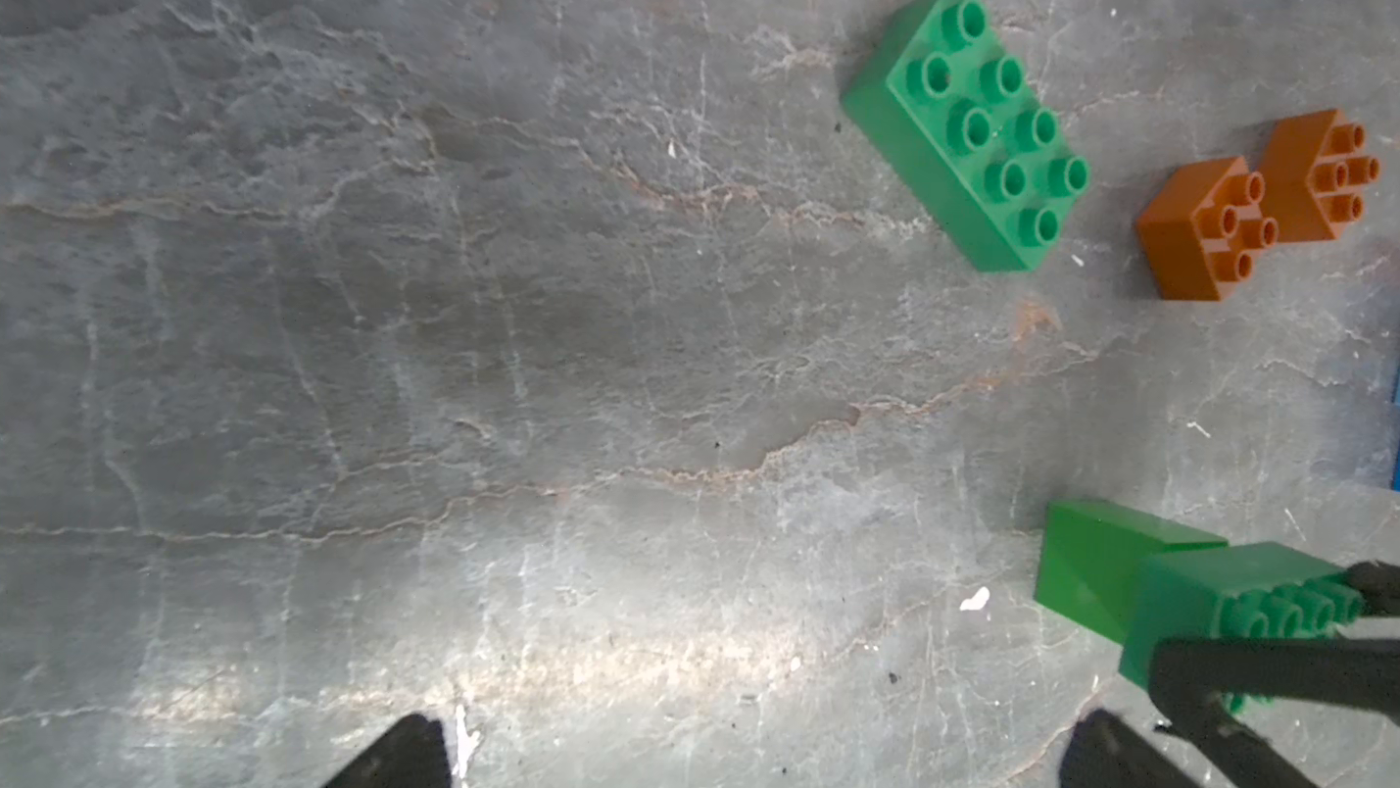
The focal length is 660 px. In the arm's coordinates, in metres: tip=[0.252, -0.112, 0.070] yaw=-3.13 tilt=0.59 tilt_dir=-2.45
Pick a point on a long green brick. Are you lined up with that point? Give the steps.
Long green brick: pixel (943, 103)
Where the gripper would land: (623, 575)
Gap right in the picture ≈ 0.074 m
Gap up in the picture ≈ 0.102 m
Picture right, in the arm's axes = (cos(yaw), sin(yaw)) = (cos(-3.13), sin(-3.13)) = (-1.000, -0.012)
Picture up, in the arm's axes = (-sin(yaw), cos(yaw)) = (0.012, -1.000)
Move = gap right · picture right + gap up · picture up = 0.074 · (-1.000, -0.012) + 0.102 · (0.012, -1.000) = (-0.073, -0.103) m
Goal = tip + move = (0.252, -0.112) + (-0.073, -0.103) = (0.179, -0.215) m
Distance to move = √((-0.073)² + (-0.103)²) = 0.126 m
Lined up (within 0.02 m)? 0.126 ≥ 0.02, so no
